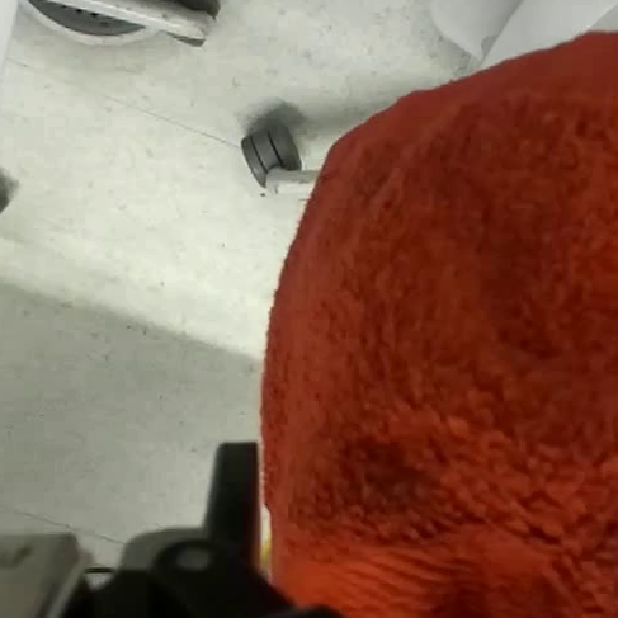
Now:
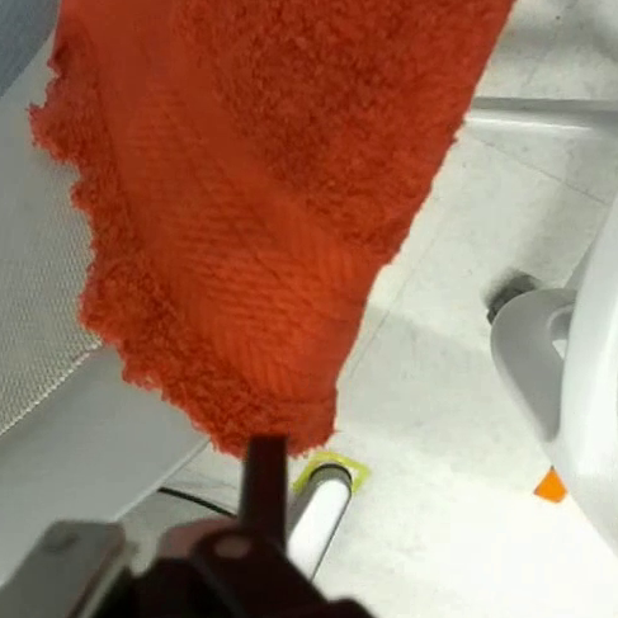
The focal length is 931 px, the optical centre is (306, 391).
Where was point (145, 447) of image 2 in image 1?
out of view
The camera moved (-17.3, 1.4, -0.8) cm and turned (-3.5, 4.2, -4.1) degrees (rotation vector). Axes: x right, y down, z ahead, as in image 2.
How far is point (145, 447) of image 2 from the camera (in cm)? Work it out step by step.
Match in image 1: out of view, so can't triangulate
Depth by eye ≈ 29.5 cm
